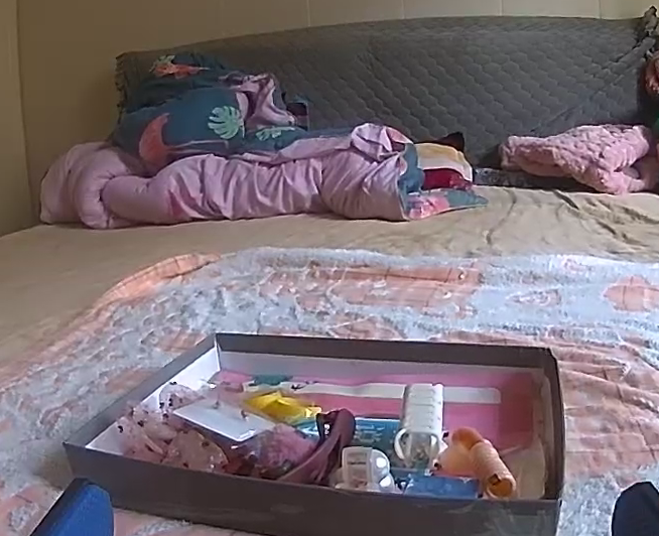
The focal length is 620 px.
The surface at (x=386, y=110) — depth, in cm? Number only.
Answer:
220.4
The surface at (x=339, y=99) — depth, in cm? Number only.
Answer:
225.0
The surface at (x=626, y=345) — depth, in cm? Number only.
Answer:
56.3
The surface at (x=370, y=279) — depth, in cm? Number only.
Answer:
85.0
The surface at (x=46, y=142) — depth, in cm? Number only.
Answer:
287.6
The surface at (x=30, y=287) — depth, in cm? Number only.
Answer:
100.9
